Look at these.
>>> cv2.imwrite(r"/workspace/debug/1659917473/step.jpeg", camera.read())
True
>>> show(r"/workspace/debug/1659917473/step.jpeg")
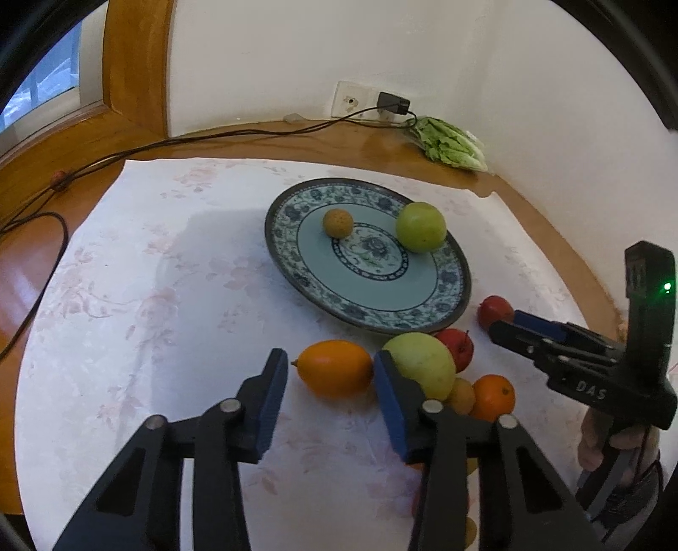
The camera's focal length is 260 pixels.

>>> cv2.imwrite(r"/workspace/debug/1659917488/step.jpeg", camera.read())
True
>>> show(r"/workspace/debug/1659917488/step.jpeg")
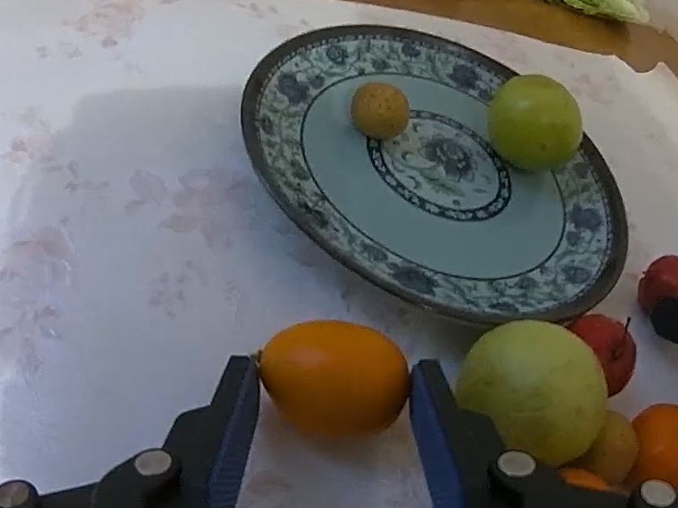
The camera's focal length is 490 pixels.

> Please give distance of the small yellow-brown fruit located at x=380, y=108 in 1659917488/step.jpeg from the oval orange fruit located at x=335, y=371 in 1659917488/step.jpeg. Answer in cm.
about 11.7 cm
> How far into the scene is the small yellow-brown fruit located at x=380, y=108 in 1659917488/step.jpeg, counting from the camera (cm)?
about 18.9 cm
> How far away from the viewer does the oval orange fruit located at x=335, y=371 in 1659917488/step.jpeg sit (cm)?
about 10.9 cm
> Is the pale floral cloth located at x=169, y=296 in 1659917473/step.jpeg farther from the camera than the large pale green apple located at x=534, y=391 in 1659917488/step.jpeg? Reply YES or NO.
YES
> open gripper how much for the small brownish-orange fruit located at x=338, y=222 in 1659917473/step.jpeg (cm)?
about 2.4 cm
